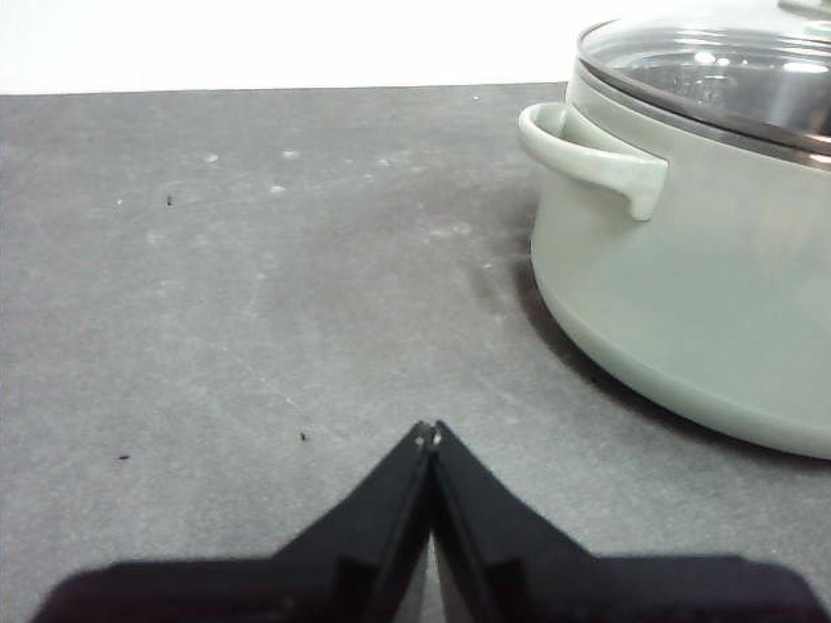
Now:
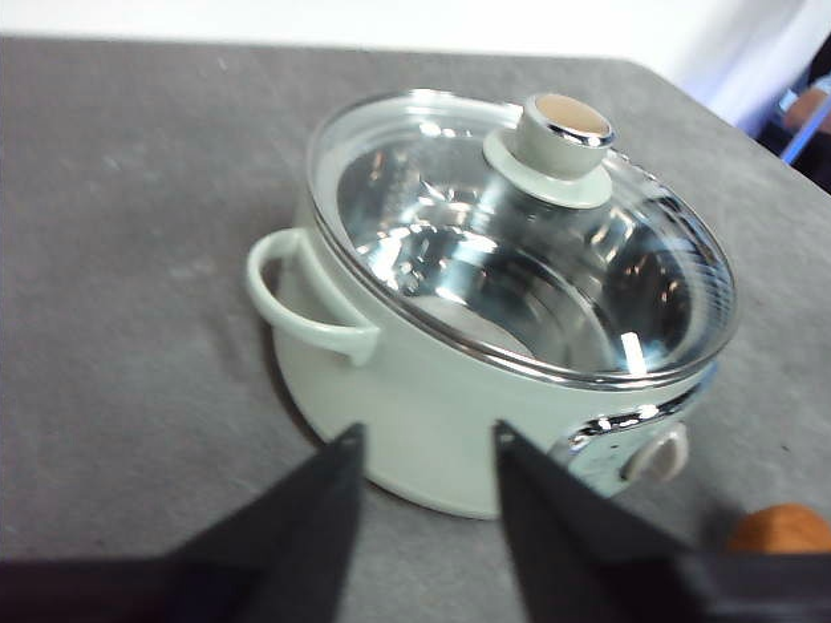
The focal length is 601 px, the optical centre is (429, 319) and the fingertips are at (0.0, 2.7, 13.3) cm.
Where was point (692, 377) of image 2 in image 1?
out of view
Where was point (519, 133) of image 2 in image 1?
out of view
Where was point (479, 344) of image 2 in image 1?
[810, 140]
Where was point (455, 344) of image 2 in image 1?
[777, 150]
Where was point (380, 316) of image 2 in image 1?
[668, 146]
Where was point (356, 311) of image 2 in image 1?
[638, 150]
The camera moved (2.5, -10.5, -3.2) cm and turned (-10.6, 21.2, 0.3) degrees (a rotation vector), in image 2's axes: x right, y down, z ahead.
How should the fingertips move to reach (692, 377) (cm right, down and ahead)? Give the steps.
Same point in image 1: out of view, so can't triangulate
Depth ≈ 27.7 cm
Right of the camera = (x − centre x) × depth ÷ focal length = (692 − 429) × 27.7 ÷ 601 = 12.1 cm
Down from the camera = (y − centre y) × depth ÷ focal length = (377 − 319) × 27.7 ÷ 601 = 2.7 cm
Offset = (right, down, depth) − fingertips = (12.1, 2.7, 27.7) − (0.0, 2.7, 13.3) = (12.1, 0.0, 14.4) cm
Is that point where the fingertips would close? no
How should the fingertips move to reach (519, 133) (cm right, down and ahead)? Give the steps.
Same point in image 1: out of view, so can't triangulate
Depth ≈ 28.9 cm
Right of the camera = (x − centre x) × depth ÷ focal length = (519 − 429) × 28.9 ÷ 601 = 4.3 cm
Down from the camera = (y − centre y) × depth ÷ focal length = (133 − 319) × 28.9 ÷ 601 = -8.9 cm
Offset = (right, down, depth) − fingertips = (4.3, -8.9, 28.9) − (0.0, 2.7, 13.3) = (4.3, -11.6, 15.6) cm
Is that point where the fingertips would close? no
